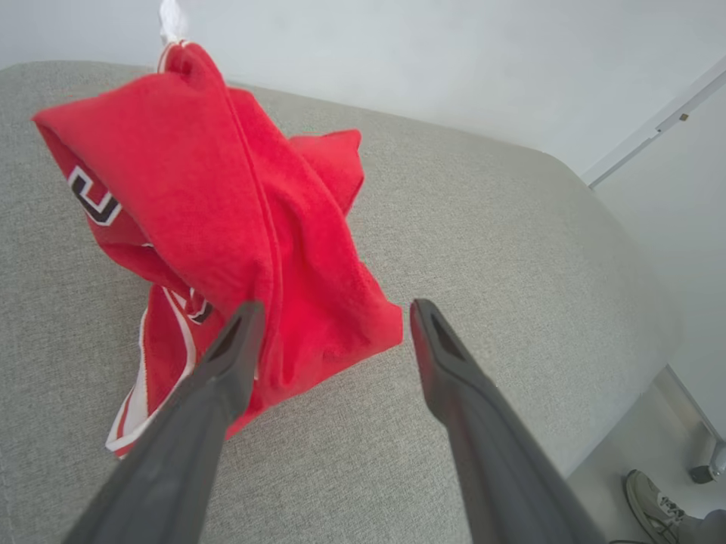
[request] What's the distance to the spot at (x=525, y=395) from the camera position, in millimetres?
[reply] ~298 mm.
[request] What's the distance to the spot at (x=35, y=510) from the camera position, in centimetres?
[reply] ~15.3 cm.
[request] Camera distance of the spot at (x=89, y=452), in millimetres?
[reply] ~167 mm.
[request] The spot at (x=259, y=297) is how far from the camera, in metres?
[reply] ~0.118 m.
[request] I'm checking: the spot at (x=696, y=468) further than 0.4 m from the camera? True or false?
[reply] True.
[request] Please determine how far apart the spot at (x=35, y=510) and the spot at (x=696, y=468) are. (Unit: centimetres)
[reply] ~146.0 cm.
